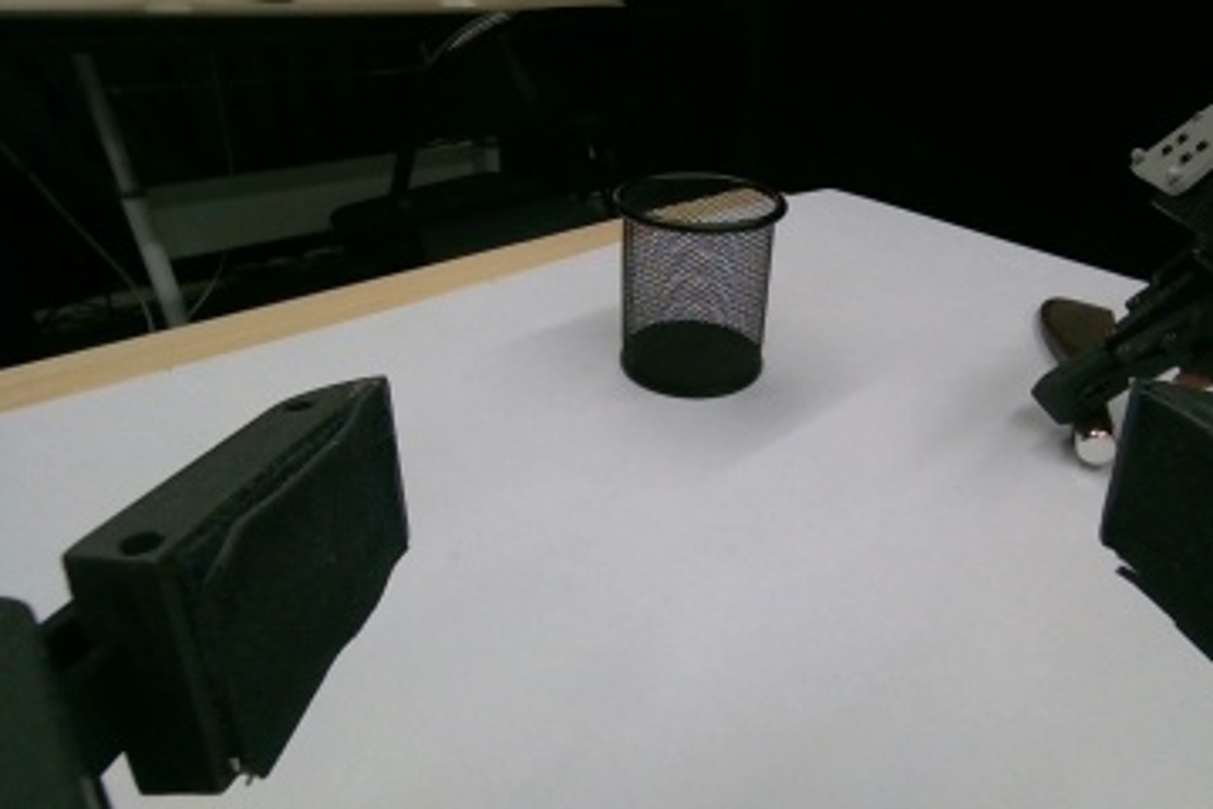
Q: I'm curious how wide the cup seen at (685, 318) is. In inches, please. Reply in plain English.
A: To fit around the cup seen at (685, 318), the fingers should spread 2.9 in.
